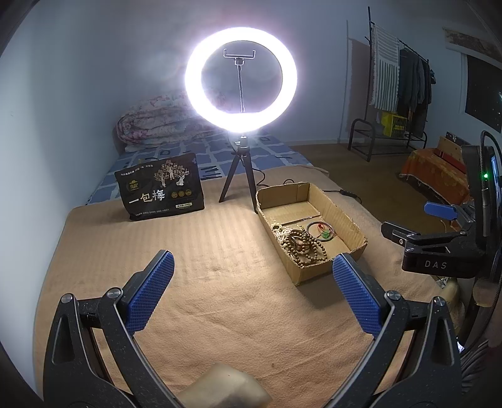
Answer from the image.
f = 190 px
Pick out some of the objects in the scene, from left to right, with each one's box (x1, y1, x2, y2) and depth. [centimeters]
black snack bag: [115, 153, 204, 221], 49.9 cm
ring light: [185, 27, 297, 133], 44.6 cm
cardboard box: [257, 183, 367, 285], 54.2 cm
wooden bead necklace: [271, 223, 327, 266], 39.3 cm
black clothes rack: [348, 7, 429, 162], 190.6 cm
yellow crate: [381, 112, 407, 137], 164.9 cm

